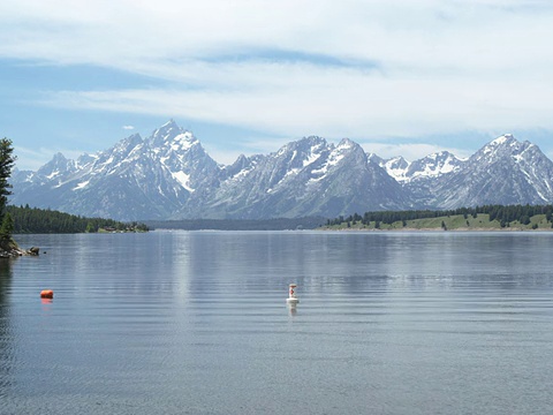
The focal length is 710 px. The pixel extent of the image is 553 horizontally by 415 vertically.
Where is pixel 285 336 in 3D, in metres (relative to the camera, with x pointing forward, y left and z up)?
(50.78, -0.63, -9.21)

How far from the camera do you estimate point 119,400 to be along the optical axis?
32956 millimetres

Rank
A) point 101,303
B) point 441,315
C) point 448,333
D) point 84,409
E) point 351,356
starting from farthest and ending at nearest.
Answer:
1. point 101,303
2. point 441,315
3. point 448,333
4. point 351,356
5. point 84,409

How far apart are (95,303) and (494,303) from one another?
135 feet

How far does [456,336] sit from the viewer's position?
50.2 metres

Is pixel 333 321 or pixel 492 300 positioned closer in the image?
pixel 333 321

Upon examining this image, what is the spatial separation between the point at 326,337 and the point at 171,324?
1412 centimetres

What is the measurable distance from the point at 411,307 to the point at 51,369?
39101 millimetres

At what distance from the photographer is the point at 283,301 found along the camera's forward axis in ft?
248

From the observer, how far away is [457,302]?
72.8 m

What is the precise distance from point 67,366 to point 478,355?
2428 cm

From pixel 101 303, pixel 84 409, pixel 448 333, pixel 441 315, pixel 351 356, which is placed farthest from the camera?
pixel 101 303

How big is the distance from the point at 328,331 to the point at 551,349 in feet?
52.8

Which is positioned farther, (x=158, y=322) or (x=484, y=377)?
(x=158, y=322)

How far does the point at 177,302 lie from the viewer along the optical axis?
75.4 m

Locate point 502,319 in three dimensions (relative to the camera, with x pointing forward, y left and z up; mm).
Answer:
(58925, -18966, -9412)

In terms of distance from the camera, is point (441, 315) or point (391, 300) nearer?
point (441, 315)

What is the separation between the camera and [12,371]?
39.1m

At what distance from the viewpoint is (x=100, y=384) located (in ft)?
118

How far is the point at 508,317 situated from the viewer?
60.4 meters

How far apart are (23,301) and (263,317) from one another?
1115 inches

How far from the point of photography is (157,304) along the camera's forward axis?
73300 mm

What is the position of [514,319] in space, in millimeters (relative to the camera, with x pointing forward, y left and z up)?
(58872, -19921, -9407)
